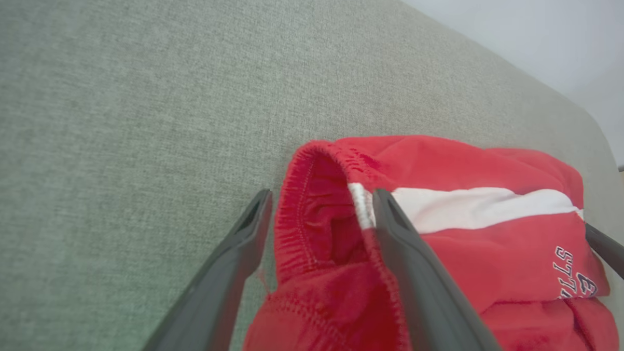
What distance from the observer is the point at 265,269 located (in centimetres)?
11.9

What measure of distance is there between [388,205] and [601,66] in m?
0.741

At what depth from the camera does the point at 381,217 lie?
0.288 feet

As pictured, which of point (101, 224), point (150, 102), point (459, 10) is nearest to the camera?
point (101, 224)

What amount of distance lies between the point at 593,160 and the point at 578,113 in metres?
0.094

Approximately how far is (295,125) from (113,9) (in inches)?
4.24

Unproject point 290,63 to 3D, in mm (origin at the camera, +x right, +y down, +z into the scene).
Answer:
(-13, -70, 162)

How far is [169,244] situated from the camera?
0.106 m

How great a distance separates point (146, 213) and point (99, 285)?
1.22 inches

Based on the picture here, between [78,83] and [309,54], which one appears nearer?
[78,83]

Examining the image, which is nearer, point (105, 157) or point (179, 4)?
point (105, 157)

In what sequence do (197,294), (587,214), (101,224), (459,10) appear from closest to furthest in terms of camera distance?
(197,294)
(101,224)
(587,214)
(459,10)

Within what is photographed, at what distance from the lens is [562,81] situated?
53.3cm

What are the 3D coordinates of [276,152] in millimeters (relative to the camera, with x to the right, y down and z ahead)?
(-18, -12, 137)

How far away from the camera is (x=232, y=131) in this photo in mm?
132

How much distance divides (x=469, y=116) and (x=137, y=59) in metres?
0.249

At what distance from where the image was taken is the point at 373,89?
18.5 centimetres

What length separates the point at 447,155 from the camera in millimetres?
170

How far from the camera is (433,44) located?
0.249 meters

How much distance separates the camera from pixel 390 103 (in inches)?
7.39

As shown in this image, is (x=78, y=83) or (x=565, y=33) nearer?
(x=78, y=83)

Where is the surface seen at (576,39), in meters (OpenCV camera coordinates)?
(0.495, -0.257, 0.442)

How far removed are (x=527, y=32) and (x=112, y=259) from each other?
652 millimetres
